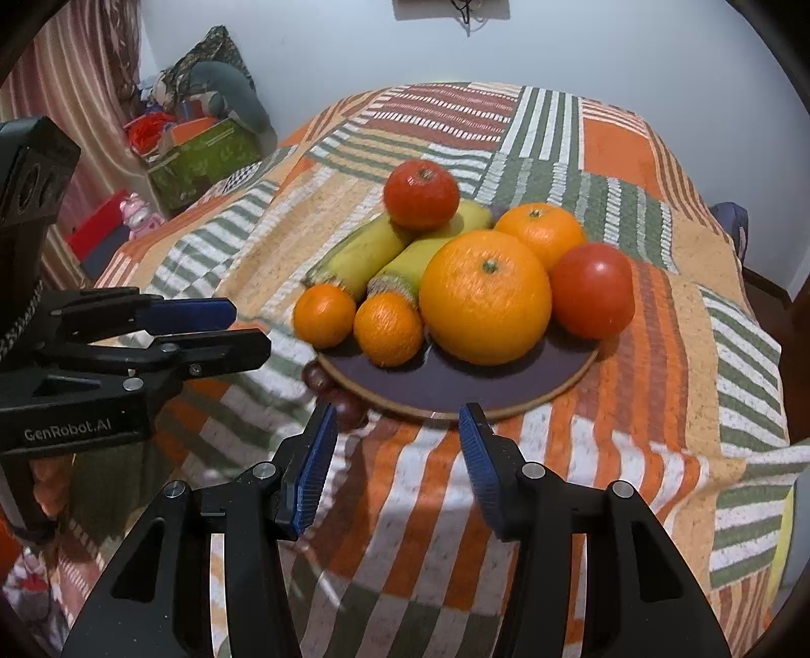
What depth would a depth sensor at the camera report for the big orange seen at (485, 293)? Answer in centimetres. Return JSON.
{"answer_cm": 12.8}

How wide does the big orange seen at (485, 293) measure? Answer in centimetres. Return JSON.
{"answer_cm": 6.2}

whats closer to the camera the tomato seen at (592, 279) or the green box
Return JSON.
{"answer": "tomato"}

